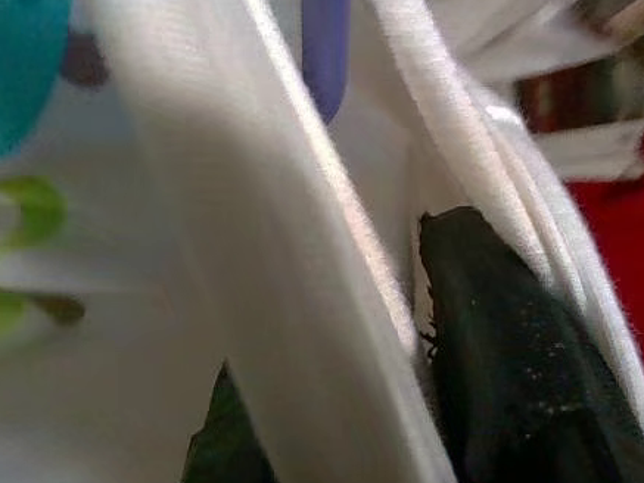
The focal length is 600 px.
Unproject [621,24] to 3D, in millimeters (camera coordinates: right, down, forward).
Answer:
(272, -197, 509)

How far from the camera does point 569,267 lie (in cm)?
7.6

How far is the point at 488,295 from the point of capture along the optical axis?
6.9cm

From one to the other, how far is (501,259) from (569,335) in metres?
0.012

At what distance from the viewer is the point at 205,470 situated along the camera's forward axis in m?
0.065

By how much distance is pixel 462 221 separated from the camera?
7.6 cm

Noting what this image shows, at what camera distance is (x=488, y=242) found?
2.90 inches

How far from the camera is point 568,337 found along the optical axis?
2.51 inches

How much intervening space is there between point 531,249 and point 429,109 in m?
0.023

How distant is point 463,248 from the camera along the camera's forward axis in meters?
0.073

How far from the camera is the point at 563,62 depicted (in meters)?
0.579

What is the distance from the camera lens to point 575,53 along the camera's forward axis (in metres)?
0.563

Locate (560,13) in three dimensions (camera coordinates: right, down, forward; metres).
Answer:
(0.237, -0.226, 0.559)

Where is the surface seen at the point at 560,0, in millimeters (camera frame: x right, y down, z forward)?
(243, -245, 571)
